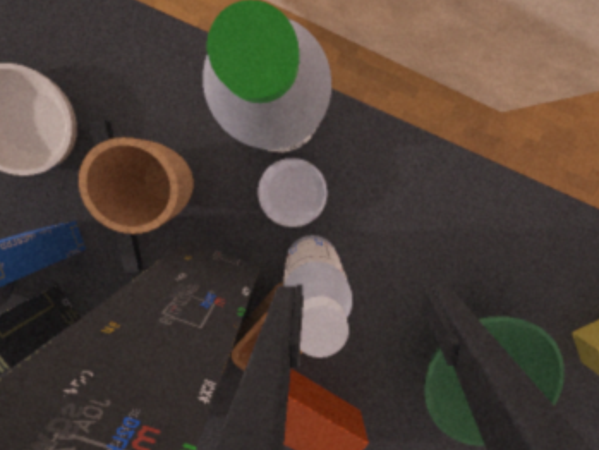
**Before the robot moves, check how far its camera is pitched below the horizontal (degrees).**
79

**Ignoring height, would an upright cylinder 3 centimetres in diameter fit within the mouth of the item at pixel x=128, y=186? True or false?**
True.

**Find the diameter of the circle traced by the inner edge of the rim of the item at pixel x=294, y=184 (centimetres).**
5

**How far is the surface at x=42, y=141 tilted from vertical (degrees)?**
90

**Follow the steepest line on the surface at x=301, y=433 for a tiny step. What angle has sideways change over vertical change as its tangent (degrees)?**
90

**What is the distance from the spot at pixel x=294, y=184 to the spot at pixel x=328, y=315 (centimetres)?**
15

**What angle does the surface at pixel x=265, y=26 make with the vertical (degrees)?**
90

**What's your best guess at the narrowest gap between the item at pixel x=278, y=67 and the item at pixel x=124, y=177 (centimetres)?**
5

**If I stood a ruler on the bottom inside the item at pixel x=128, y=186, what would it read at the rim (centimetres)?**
7

